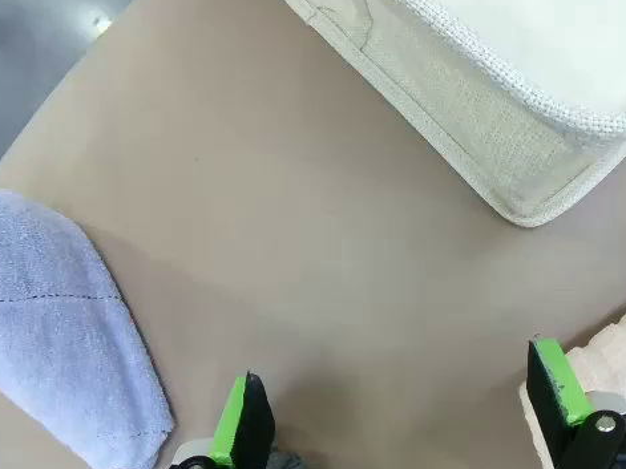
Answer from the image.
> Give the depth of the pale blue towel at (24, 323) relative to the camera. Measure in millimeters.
215
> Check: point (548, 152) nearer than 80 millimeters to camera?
no
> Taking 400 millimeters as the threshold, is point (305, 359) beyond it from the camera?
no
